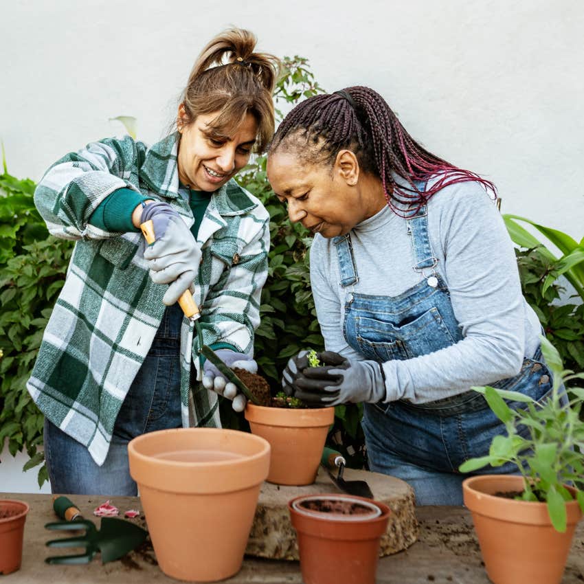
Distance to the gardening glove at (171, 251) exceeds distance to the terracotta pot at (199, 497) by how much (m)?
Answer: approx. 0.33 metres
What is the distance between the camera and the green plaid flannel shirt (m)?
Answer: approx. 1.59 metres
Compute the depth of the woman with ponytail at (140, 283) in camera coordinates. In m, please.
Answer: approx. 1.60 metres
how far is the green plaid flannel shirt at (126, 288) from the gray gardening glove at (334, 380) in real life
In m, please.
Answer: approx. 0.43 metres
Can you estimate how far the gardening glove at (171, 251) is from the woman with ponytail at (140, 283) (m)?
Answer: approx. 0.21 metres
Which is more close to camera, the spot at (258, 238) or the garden trowel at (194, 319)?
Answer: the garden trowel at (194, 319)
